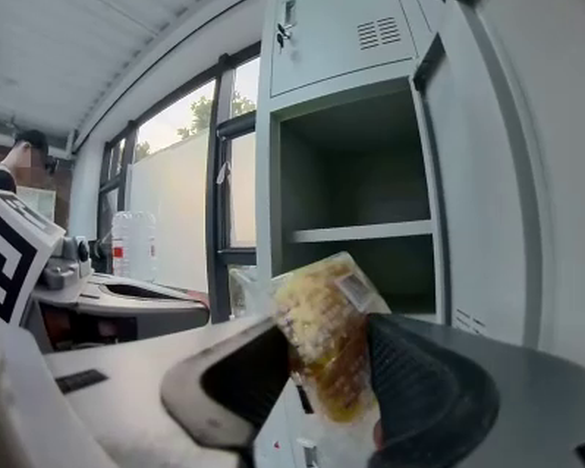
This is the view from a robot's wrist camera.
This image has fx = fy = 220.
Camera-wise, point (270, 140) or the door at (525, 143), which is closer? the door at (525, 143)
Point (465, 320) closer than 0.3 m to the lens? yes
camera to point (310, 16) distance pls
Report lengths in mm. 312 mm
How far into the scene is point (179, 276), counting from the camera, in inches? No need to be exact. 69 in
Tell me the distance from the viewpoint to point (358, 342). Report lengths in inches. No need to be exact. 4 in
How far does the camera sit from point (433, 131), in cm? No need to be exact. 22 cm
